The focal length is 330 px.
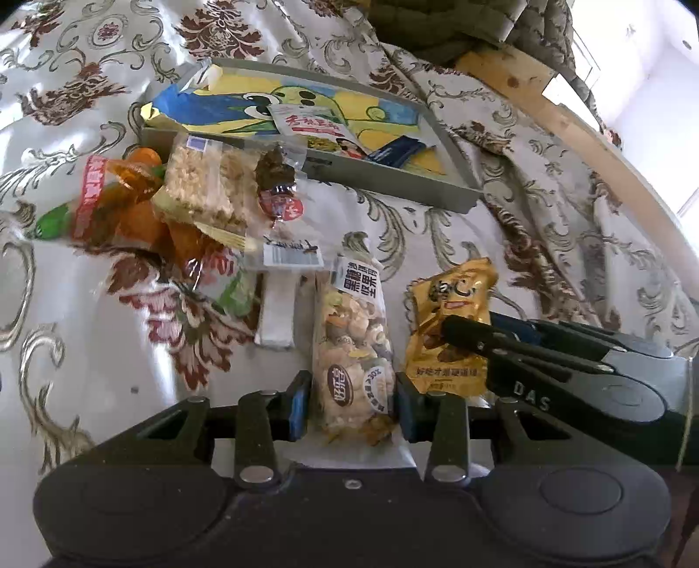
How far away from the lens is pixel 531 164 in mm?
409

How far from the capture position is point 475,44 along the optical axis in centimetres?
55.3

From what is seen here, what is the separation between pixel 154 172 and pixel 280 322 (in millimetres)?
135

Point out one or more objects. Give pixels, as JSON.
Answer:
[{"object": "clear nut-mix pack", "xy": [354, 350]}]

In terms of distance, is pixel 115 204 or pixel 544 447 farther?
pixel 115 204

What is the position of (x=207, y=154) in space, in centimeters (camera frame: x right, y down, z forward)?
(-10.4, -10.5, 19.9)

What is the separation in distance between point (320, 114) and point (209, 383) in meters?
0.366

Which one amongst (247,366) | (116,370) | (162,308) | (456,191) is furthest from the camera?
(456,191)

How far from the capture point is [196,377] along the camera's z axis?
0.148 m

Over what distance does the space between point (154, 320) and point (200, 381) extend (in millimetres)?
38

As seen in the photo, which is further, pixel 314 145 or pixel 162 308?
pixel 314 145

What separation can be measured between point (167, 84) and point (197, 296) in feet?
1.183

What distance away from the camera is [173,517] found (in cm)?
4.2

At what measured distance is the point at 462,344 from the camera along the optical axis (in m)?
0.179

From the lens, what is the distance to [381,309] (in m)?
0.171

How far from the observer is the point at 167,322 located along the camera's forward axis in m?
0.146

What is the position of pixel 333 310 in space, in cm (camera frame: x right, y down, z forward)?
(-1.0, 0.4, 16.0)

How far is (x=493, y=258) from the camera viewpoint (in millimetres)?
326
